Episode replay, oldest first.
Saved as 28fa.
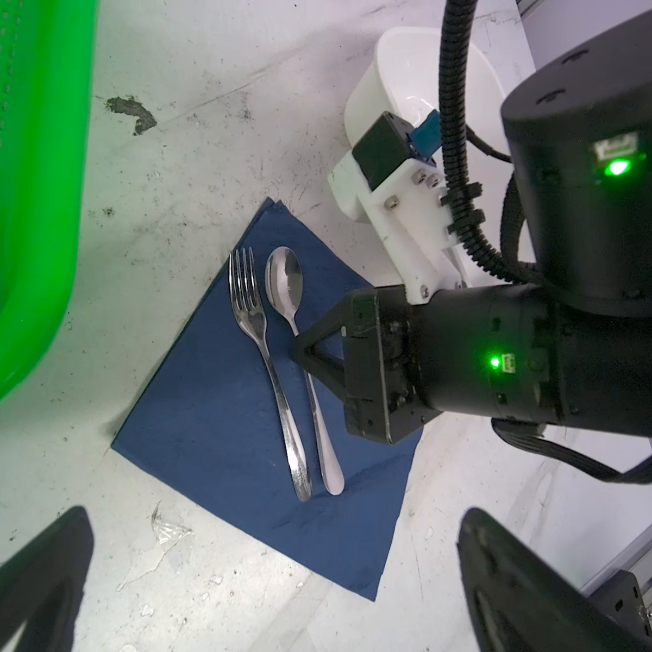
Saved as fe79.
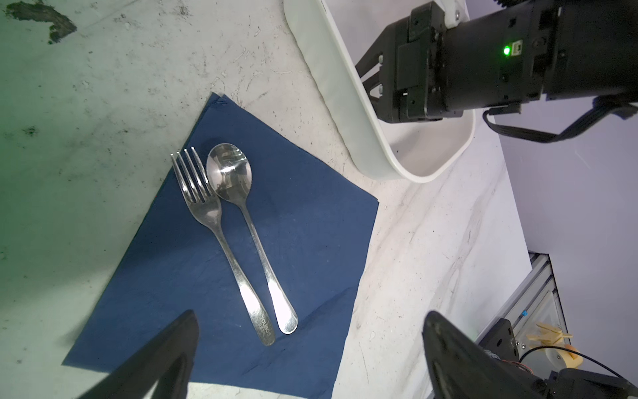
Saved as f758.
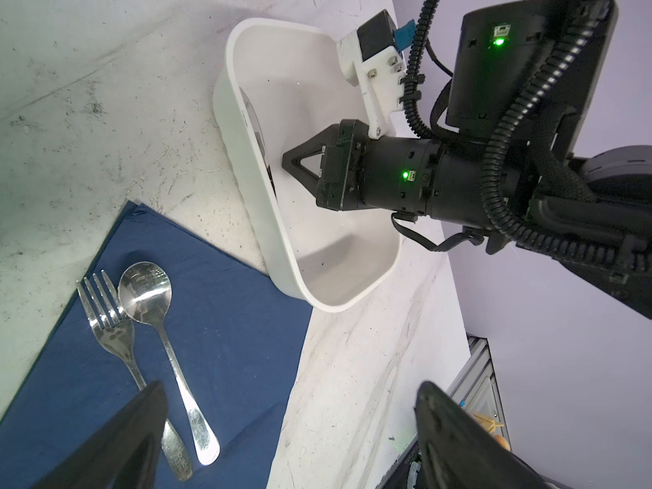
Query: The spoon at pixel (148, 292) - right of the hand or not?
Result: no
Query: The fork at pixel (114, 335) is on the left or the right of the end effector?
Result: left
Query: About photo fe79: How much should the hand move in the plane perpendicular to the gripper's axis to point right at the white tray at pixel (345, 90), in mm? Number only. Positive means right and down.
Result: 32, -77
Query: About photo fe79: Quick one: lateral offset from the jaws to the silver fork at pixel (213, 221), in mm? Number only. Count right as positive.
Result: -79
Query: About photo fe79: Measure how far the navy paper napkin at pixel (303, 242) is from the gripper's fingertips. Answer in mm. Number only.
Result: 126
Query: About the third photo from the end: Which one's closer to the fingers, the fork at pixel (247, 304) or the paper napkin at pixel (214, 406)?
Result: paper napkin
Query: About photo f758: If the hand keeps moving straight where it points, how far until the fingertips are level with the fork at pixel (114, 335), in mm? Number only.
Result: 89
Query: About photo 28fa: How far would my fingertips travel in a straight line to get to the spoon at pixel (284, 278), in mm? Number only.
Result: 188
